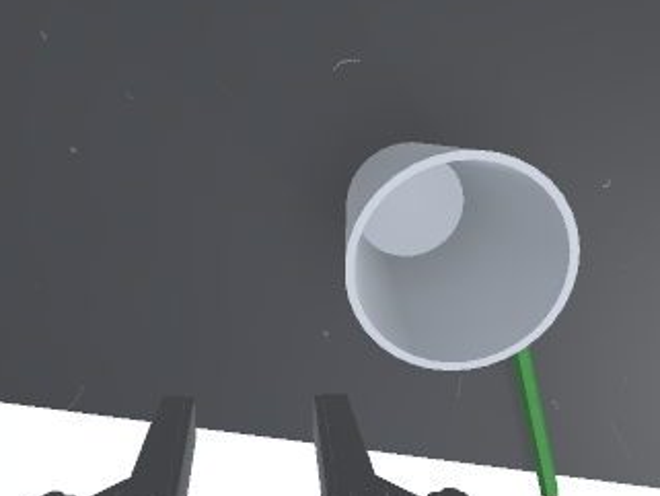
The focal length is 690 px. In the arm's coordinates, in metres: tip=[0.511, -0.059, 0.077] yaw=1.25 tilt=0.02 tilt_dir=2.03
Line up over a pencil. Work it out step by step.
Pencil: at (535, 427)
Where the gripper would land: (253, 238)
Offset right in the picture ≈ 0.131 m
Offset up in the picture ≈ -0.094 m
Picture right, in the arm's axes = (cos(yaw), sin(yaw)) = (cos(1.25), sin(1.25)) = (0.315, 0.949)
Picture up, in the arm's axes = (-sin(yaw), cos(yaw)) = (-0.949, 0.315)
Move = offset right * picture right + offset up * picture up = 0.131 * (0.315, 0.949) + (-0.094) * (-0.949, 0.315) = (0.130, 0.095) m
New position = tip + move = (0.511, -0.059) + (0.130, 0.095) = (0.641, 0.036) m
Length of the move = sqrt(0.130^2 + 0.095^2) = 0.161 m
Lined up to begin with (within 0.02 m)? 0.161 >= 0.02, so no
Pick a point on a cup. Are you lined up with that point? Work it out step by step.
Cup: at (457, 254)
Where the gripper would land: (253, 238)
Offset right in the picture ≈ 0.086 m
Offset up in the picture ≈ -0.003 m
Picture right, in the arm's axes = (cos(yaw), sin(yaw)) = (cos(1.25), sin(1.25)) = (0.315, 0.949)
Picture up, in the arm's axes = (-sin(yaw), cos(yaw)) = (-0.949, 0.315)
Move = offset right * picture right + offset up * picture up = 0.086 * (0.315, 0.949) + (-0.003) * (-0.949, 0.315) = (0.030, 0.081) m
New position = tip + move = (0.511, -0.059) + (0.030, 0.081) = (0.541, 0.022) m
Length of the move = sqrt(0.030^2 + 0.081^2) = 0.086 m
Lined up (within 0.02 m)? 0.086 >= 0.02, so no
